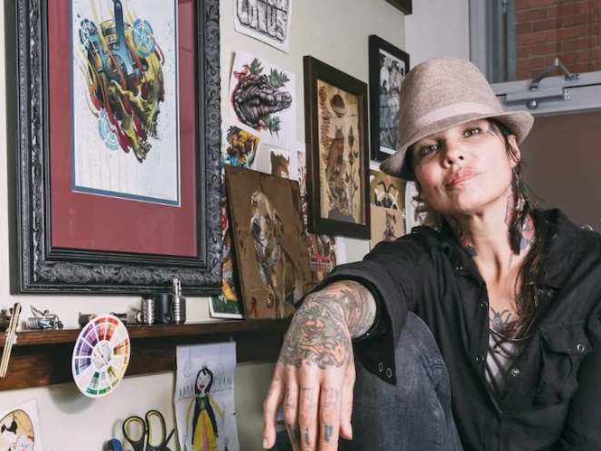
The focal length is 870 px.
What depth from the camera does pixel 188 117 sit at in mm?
1852

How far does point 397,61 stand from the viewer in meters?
2.93

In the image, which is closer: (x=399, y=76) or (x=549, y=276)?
(x=549, y=276)

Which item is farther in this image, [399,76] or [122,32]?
[399,76]

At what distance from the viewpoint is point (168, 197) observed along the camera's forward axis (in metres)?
1.78

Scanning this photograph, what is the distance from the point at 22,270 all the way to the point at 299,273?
35.4 inches

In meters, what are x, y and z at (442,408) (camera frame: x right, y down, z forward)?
(0.26, 0.33, 1.56)

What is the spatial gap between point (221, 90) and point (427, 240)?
2.02 feet

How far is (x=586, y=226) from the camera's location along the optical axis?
10.2 ft

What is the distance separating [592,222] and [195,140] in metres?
1.85

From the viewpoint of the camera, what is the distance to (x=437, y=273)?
69.1 inches

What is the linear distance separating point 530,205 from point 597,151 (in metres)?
1.50

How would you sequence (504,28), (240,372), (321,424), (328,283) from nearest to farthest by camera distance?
(321,424) < (328,283) < (240,372) < (504,28)

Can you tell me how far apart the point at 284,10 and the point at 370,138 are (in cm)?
60

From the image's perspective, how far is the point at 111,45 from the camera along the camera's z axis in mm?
1662

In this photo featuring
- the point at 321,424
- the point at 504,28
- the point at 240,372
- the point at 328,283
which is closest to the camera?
the point at 321,424

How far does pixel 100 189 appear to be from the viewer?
63.4 inches

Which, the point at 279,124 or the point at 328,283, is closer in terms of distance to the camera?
the point at 328,283

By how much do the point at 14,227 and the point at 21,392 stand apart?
0.28 m

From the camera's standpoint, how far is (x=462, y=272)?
5.73ft

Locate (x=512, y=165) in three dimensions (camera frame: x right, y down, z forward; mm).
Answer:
(444, -125, 1807)

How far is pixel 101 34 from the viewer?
1.64 meters

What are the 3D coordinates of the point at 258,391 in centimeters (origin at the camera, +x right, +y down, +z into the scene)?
(-10, 41, 213)
